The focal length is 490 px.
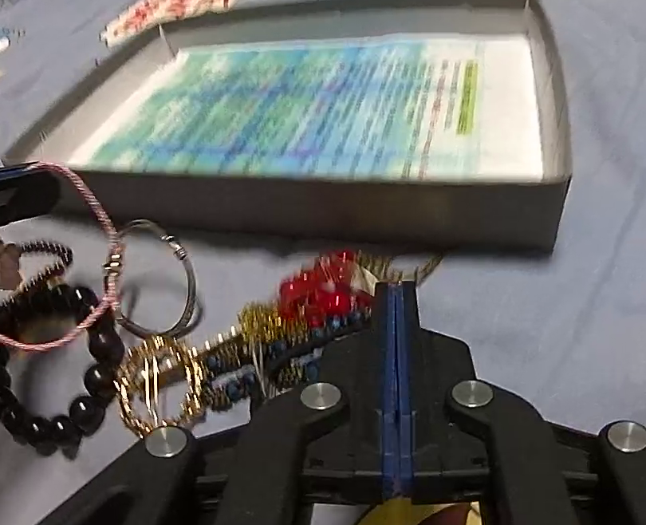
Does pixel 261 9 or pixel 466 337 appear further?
pixel 261 9

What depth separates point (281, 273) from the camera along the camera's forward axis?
0.643 feet

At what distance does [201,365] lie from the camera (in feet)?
0.558

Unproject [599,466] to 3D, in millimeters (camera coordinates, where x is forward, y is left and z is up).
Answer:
(64, -42, -34)

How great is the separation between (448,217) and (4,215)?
0.164 metres

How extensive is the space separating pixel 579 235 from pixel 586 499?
133 mm

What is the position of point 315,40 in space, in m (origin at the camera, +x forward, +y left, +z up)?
(0.325, 0.008, 0.157)

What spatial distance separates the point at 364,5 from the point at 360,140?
0.412ft

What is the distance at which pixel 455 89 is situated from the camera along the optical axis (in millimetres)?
254

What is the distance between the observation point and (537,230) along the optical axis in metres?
0.164

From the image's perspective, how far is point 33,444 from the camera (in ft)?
0.555

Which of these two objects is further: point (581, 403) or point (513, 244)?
point (513, 244)

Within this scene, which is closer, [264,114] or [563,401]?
[563,401]

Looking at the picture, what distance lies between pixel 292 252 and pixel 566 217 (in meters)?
0.113

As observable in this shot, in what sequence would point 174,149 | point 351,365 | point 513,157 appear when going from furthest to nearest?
point 174,149
point 513,157
point 351,365

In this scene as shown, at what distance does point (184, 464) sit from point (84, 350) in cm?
15.1

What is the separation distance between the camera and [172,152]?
0.271 metres

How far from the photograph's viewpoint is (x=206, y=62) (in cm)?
34.6

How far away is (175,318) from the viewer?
7.61 inches

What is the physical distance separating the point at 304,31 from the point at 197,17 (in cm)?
9.2

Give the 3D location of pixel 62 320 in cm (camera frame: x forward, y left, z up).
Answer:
(20.9, 12.3, -3.1)

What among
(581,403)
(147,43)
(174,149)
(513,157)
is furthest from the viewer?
(147,43)

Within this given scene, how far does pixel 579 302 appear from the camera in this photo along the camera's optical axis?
6.09 inches
